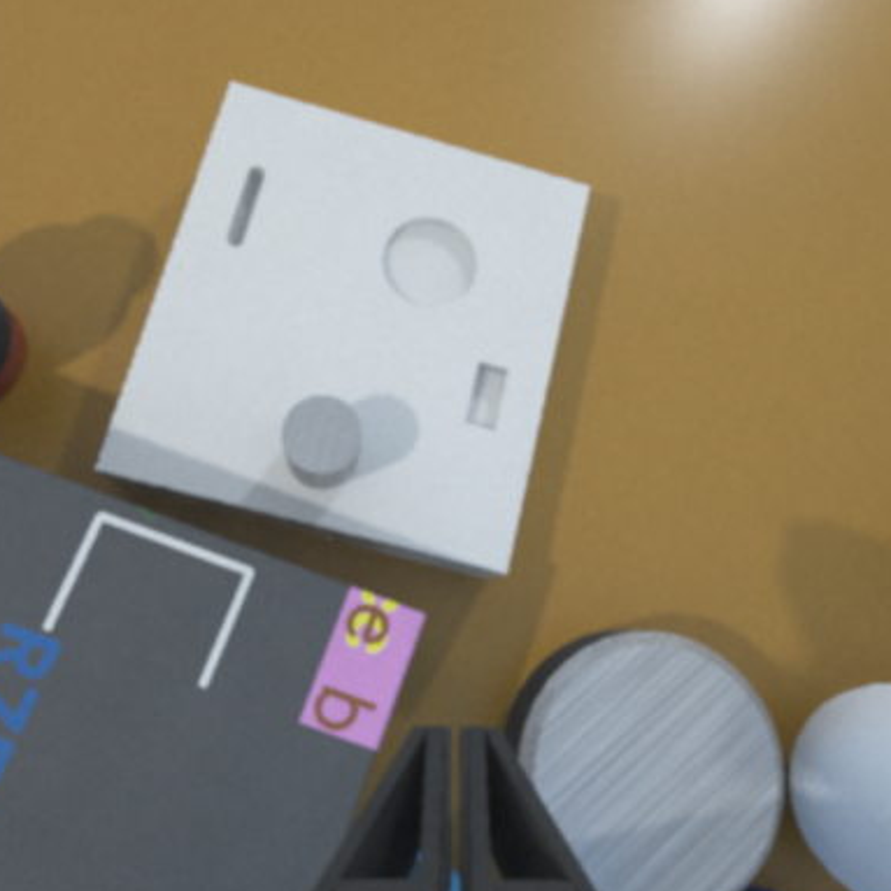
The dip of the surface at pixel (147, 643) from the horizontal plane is 0°.
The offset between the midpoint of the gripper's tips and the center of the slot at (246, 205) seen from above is 15.8 centimetres.
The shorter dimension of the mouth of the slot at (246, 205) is 0.6 centimetres.
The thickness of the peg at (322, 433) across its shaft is 2.2 centimetres.
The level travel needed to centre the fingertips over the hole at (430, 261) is 13.6 centimetres.
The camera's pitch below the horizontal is 76°.
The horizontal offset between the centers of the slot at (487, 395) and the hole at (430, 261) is 5.0 centimetres.
